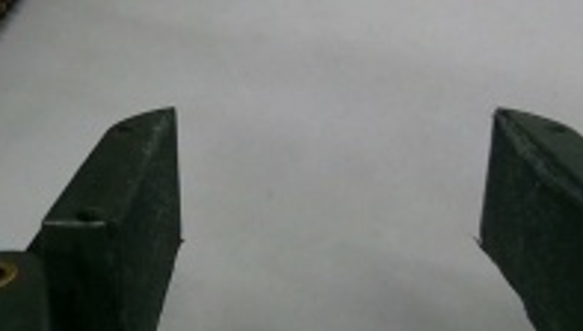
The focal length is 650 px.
If I drew a straight line from the spot at (214,178) to the spot at (152,116), how long would it be? Measure in metres.

approx. 0.058 meters

If I drew a straight line from the spot at (72,234) to the spot at (335,172), how long would it be? Measure in metres.

approx. 0.092 meters

If I drew a straight line from the spot at (566,110) to the spot at (297,146), how long would it be? Measure in metres.

approx. 0.070 meters

Could you figure out which of the spot at (214,178) and the spot at (152,116) is farther away?

the spot at (214,178)

Looking at this photo, what's the depth of the spot at (297,146)? Measure in metres.

approx. 0.157 meters

what is distance of the spot at (566,110) to the camera
Measure in metres.

approx. 0.165 meters

Depth reading at the spot at (335,172)? Measure in metres.

approx. 0.153 meters

